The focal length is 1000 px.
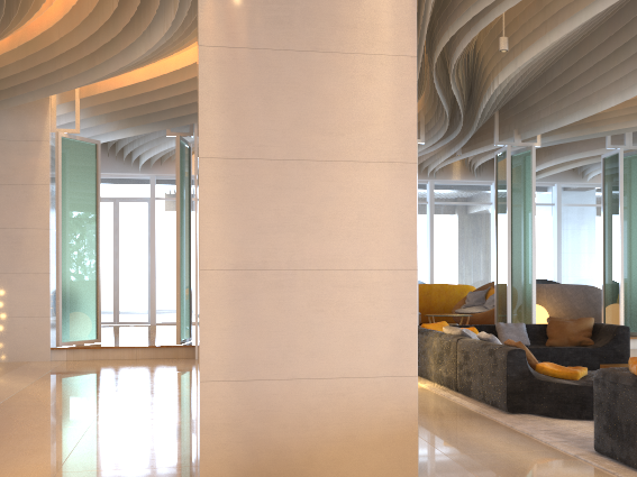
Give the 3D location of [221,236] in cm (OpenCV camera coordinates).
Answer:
(-53, -1, 568)

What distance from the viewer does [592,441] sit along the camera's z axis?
22.9 ft

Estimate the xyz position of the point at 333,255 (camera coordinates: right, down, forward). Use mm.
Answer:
(87, 98, 5749)

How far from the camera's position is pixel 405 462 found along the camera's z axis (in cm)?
575

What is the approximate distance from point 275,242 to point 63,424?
3.63 metres

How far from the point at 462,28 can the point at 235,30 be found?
15.1ft

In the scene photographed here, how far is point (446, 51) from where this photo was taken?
37.0ft

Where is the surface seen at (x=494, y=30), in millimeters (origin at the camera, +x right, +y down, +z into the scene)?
(1934, -2279, 10878)

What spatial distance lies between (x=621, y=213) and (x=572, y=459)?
10714 millimetres

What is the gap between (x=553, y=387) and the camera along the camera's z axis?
26.8ft

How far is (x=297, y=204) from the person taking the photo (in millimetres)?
5738

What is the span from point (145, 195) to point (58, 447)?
51.6 feet

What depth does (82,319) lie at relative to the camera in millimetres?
15750

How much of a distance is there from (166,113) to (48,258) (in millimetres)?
2752

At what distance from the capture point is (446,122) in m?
15.3

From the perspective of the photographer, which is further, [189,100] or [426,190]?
[426,190]

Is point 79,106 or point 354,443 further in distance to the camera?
point 79,106

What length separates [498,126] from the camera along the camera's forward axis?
53.5 ft

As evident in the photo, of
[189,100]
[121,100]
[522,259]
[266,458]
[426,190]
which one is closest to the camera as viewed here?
[266,458]

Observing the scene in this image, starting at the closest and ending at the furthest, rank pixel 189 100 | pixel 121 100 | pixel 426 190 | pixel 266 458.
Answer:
pixel 266 458, pixel 189 100, pixel 121 100, pixel 426 190

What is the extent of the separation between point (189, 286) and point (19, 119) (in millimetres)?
3563

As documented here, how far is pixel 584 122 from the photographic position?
1552 centimetres

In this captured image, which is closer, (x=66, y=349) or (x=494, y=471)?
(x=494, y=471)
